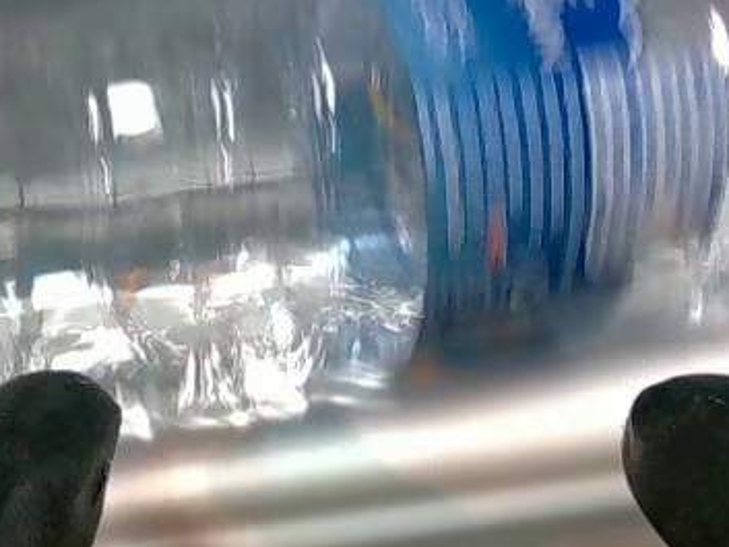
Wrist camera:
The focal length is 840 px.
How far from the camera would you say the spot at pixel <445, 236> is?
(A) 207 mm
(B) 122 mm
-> (B)
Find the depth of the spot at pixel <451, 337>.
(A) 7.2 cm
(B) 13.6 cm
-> (B)
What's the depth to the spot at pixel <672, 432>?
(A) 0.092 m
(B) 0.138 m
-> (A)
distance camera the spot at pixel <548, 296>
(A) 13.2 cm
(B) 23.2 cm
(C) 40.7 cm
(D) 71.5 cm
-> (A)
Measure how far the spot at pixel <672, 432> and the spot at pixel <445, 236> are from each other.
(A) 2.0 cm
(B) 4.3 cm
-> (B)
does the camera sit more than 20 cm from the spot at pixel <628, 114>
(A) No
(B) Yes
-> (A)
